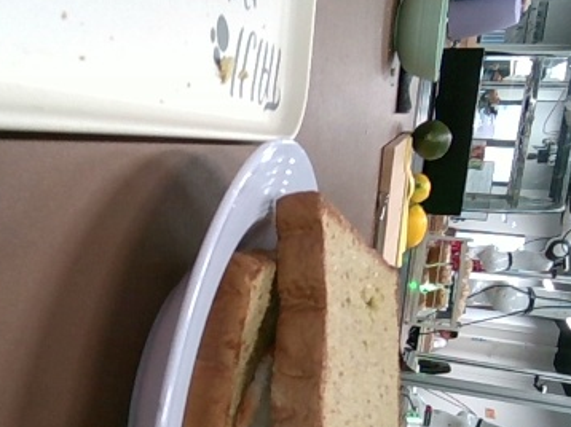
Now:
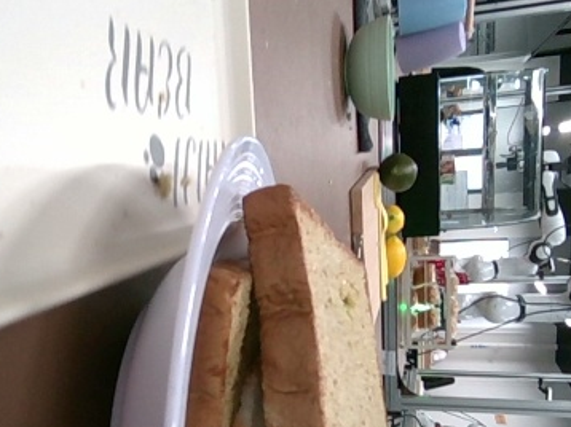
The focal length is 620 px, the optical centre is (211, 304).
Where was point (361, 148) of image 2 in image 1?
[399, 108]
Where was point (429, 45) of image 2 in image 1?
[482, 12]
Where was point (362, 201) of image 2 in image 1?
[393, 160]
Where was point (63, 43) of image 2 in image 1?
out of view
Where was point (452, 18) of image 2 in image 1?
out of view
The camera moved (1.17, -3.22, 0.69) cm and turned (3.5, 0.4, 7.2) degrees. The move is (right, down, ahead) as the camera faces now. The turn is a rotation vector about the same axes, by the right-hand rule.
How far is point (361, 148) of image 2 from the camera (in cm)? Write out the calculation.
Same point in image 1: (399, 108)
Lens distortion: small
With the camera's turn undone = (399, 108) rotated by (-3.5, -0.4, -7.2) degrees = (368, 128)
Disparity in y = 128 - 148 = -20 px
Pixels from centre = 128 - 304 = -176 px
Depth = (focal length * move down - pixels from centre * move ahead) / disparity = (620 * (-3.22) - (-176) * 0.69) / (-20) = (-1996.4 - (-121.44)) / (-20) = -1874.96 / (-20) = 93.7 cm
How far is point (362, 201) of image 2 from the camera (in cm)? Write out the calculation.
Same point in image 1: (393, 160)
Lens distortion: small
With the camera's turn undone = (393, 160) rotated by (-3.5, -0.4, -7.2) degrees = (369, 179)
Disparity in y = 179 - 201 = -22 px
Pixels from centre = 179 - 304 = -125 px
Depth = (focal length * move down - pixels from centre * move ahead) / disparity = (620 * (-3.22) - (-125) * 0.69) / (-22) = (-1996.4 - (-86.25)) / (-22) = -1910.15 / (-22) = 86.8 cm
